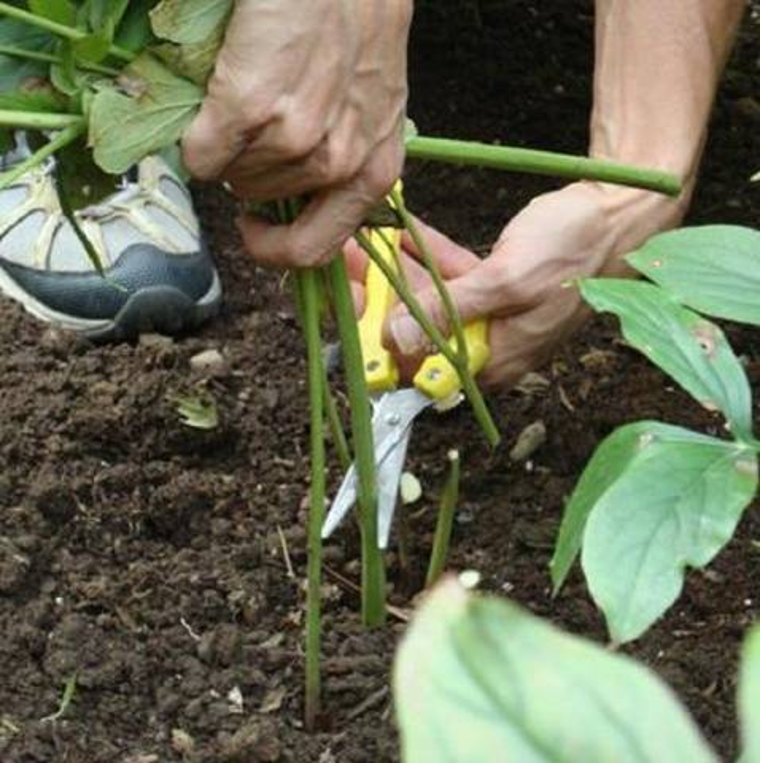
<question>Can u tell how long the pruning shears is</question>
<answer>0.6 feet</answer>
<question>Tell me the distance between the camera and the large green leaf at <663, 523>.</question>
<answer>3.4 feet</answer>
<question>Which is the far one, the green leaf at <598, 487> or the pruning shears?</question>
<answer>the pruning shears</answer>
